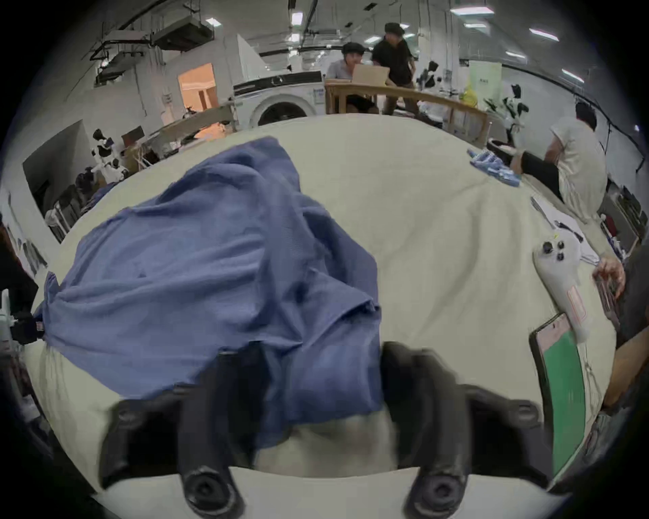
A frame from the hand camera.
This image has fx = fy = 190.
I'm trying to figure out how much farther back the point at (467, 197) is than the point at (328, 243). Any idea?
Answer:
around 91 mm
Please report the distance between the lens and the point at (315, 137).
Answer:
around 412 mm
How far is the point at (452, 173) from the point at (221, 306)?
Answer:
around 370 mm
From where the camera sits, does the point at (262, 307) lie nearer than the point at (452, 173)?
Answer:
yes
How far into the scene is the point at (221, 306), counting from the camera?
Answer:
around 102 mm
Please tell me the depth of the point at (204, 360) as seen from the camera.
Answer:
around 84 mm
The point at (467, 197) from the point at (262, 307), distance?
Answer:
around 286 mm
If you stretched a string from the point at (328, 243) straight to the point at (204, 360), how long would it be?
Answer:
around 104 mm
